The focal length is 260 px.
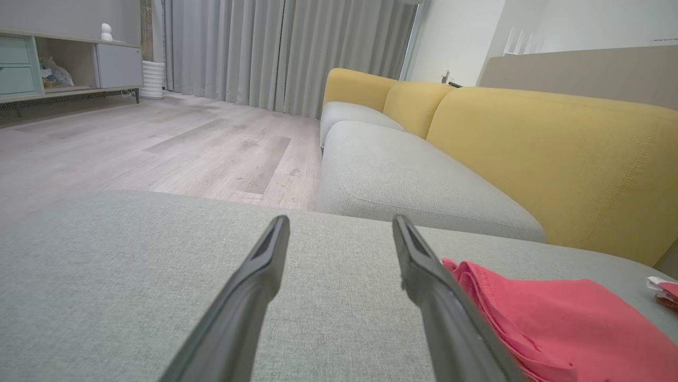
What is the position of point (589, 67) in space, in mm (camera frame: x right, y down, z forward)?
(966, -522, 944)

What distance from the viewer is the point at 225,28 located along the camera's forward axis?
295.7 centimetres

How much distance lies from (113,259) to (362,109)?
85.53 inches

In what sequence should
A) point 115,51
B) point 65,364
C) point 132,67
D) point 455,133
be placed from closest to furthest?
point 65,364, point 455,133, point 115,51, point 132,67

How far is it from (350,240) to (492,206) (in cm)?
48.0

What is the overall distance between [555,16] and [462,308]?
2113 mm

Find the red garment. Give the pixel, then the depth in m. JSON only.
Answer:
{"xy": [555, 324], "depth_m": 0.192}

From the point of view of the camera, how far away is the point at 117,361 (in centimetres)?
15.2

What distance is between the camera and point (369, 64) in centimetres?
323.4

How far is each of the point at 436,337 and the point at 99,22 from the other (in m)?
3.205

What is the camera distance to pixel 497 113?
997 millimetres

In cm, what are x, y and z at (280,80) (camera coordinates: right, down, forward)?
(-72.4, -153.4, 323.9)

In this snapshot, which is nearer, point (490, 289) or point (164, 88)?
point (490, 289)

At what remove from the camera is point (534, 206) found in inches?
29.46

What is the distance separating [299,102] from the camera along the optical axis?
3.363 m

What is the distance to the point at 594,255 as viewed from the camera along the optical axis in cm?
46.0

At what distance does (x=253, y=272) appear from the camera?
7.6cm

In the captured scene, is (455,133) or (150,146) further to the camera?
(150,146)
